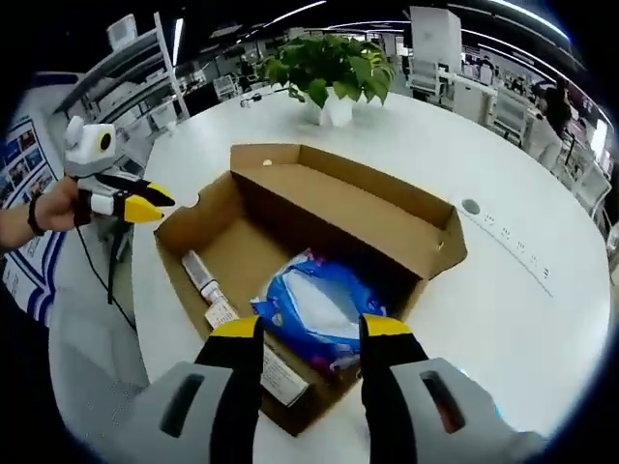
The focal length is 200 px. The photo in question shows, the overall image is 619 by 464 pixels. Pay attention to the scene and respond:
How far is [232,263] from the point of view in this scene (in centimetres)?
27.4

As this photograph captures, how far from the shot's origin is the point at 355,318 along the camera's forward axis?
0.159 meters

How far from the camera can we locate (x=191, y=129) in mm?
881

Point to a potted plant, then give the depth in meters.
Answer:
(329, 72), 0.389 meters

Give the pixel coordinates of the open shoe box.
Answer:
(406, 217)

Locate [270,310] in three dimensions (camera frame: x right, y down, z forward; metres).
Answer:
(-0.039, 0.080, 0.185)

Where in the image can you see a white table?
[542, 193]

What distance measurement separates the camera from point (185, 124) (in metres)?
1.044

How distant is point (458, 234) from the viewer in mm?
157

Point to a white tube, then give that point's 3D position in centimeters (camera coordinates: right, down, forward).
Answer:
[201,275], at (-14.1, 6.2, 23.4)

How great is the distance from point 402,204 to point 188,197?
448 millimetres

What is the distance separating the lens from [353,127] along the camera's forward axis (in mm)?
522

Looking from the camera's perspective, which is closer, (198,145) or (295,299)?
(295,299)

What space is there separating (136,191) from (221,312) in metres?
0.195

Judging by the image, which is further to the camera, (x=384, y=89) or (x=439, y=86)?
(x=439, y=86)

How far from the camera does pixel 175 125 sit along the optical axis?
93.1 cm

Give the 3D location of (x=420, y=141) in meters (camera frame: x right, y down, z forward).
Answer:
(0.284, -0.224, 0.438)

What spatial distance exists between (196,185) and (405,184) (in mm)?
460

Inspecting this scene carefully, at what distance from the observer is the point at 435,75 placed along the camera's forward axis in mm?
1823

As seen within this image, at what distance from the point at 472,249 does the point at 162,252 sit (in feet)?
1.399

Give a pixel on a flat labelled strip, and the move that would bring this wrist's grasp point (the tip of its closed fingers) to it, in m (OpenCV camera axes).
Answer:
(282,380), offset (-0.032, 0.062, -0.004)
